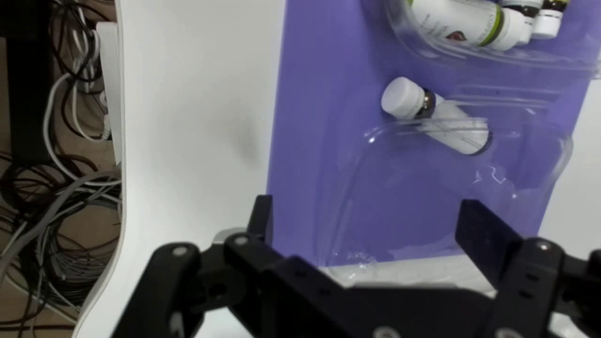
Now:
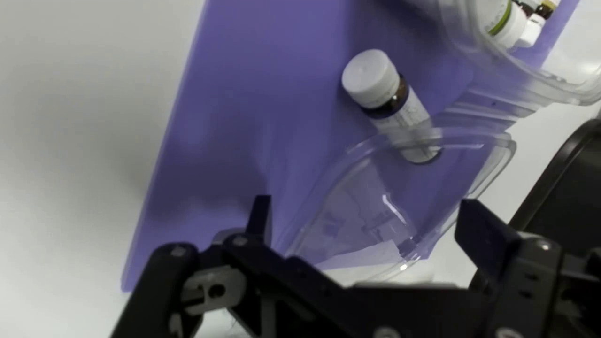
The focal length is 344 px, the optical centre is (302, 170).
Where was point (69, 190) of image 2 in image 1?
[222, 206]
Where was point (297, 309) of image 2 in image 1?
on the gripper
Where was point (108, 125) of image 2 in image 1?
[237, 164]
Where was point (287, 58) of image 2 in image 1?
[338, 98]
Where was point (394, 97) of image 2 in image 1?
[425, 107]
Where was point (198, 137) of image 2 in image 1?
[289, 162]
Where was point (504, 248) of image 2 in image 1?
on the gripper
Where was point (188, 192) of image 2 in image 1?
[290, 200]
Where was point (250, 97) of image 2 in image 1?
[317, 129]
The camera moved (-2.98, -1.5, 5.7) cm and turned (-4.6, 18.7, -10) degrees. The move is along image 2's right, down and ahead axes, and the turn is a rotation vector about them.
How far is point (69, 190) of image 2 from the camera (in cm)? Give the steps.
In image 1: (222, 206)
Lens distortion: small
Corrected for the turn = (222, 206) rotated by (4.6, -18.7, 10) degrees = (86, 154)
Parallax in y = 154 - 190 = -36 px
Pixels from centre = 154 - 170 = -16 px
Depth = (focal length · move down - pixels from centre · move ahead) / parallax = (344 · (-1.5) - (-16) · 5.7) / (-36) = (-516 - (-91.2)) / (-36) = -424.8 / (-36) = 11.8 cm
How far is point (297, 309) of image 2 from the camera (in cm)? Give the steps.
In image 1: it moves with the camera, so can't triangulate
Depth by eye ≈ 8.3 cm
